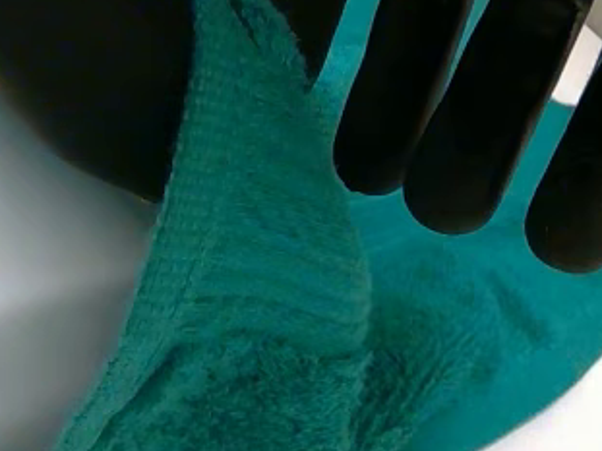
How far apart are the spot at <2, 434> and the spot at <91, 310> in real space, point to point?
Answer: Approximately 3.8 cm
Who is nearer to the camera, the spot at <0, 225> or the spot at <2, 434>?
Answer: The spot at <2, 434>
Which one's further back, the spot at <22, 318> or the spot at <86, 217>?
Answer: The spot at <86, 217>
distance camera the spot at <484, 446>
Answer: Approximately 21.2 cm
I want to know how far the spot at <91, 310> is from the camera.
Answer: Approximately 18.0 cm
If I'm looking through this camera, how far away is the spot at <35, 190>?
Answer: Approximately 19.7 cm
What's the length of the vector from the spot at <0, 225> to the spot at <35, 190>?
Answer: Approximately 1.5 cm
